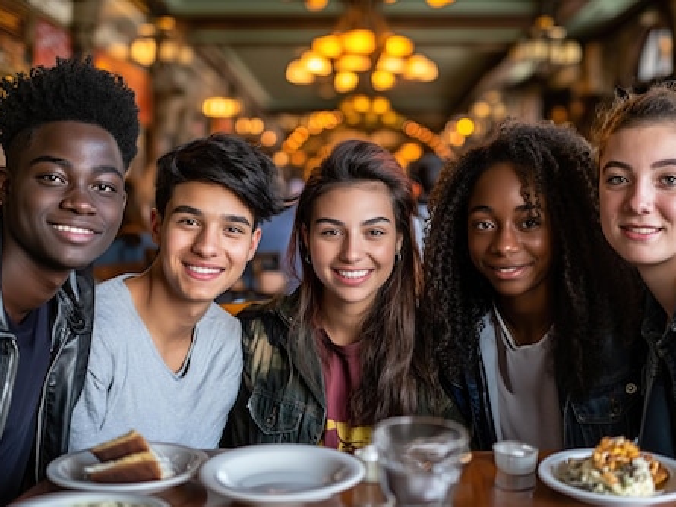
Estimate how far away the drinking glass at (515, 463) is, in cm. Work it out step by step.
Opposite edges: (515, 440), (515, 491)
Real size ≈ 10.4 cm
Size in pixels = 491 − 440 = 51 px
Focal length ≈ 770 px
Distance = focal length × real size / size in pixels = 770 × 10.4 / 51 = 157.0 cm
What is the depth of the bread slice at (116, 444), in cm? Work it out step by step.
Opposite edges: (92, 454), (145, 438)
Real size ≈ 10.8 cm
Size in pixels = √((145 − 92)² + (454 − 438)²) = 55 px
Distance = focal length × real size / size in pixels = 770 × 10.8 / 55 = 151.2 cm
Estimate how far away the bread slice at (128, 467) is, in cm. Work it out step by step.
Opposite edges: (84, 475), (161, 464)
Real size ≈ 14.9 cm
Size in pixels = √((161 − 84)² + (475 − 464)²) = 78 px
Distance = focal length × real size / size in pixels = 770 × 14.9 / 78 = 147.1 cm
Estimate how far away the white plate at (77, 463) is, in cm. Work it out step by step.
Opposite edges: (46, 468), (199, 468)
Real size ≈ 30.9 cm
Size in pixels = 199 − 46 = 153 px
Distance = focal length × real size / size in pixels = 770 × 30.9 / 153 = 155.5 cm
